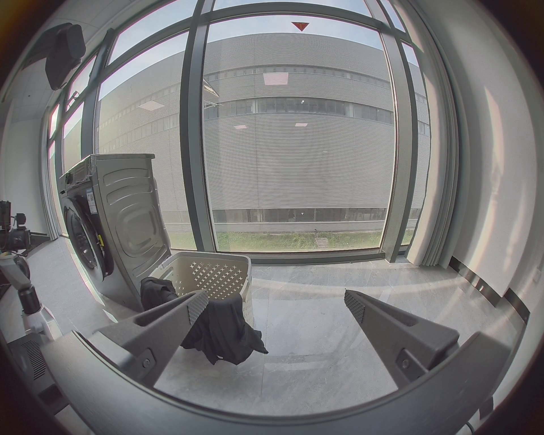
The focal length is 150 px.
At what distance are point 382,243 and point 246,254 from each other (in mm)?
1157

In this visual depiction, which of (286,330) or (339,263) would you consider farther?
(339,263)

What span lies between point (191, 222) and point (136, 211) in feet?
1.22

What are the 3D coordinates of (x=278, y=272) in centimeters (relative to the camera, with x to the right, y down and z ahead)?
(4.3, 38.4, 100.4)

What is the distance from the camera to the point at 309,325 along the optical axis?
1.948 feet

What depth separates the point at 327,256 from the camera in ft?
3.53

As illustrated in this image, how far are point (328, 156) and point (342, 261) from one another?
2.585ft

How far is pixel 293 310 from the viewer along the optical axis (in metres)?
0.69

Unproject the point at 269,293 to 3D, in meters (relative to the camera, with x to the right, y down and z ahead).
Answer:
(-0.016, 0.446, 0.812)

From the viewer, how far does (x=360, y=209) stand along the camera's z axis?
1.01 meters

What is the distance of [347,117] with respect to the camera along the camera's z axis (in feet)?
2.64

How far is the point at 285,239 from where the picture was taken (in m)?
1.11

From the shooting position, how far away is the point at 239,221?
107.0cm

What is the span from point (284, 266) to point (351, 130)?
1.07 metres

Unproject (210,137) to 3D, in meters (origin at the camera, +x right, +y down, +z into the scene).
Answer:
(-0.414, -0.546, 0.880)

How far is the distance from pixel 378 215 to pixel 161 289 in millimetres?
1390

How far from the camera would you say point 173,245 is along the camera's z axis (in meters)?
1.17

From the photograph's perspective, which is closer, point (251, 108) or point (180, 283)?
point (180, 283)

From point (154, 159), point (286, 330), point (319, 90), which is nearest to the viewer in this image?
point (286, 330)

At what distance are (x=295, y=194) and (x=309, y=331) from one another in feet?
2.66

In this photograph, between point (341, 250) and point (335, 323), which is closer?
point (335, 323)

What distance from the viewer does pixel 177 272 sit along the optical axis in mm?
578

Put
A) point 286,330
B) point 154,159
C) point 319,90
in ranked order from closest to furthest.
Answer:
point 286,330, point 319,90, point 154,159
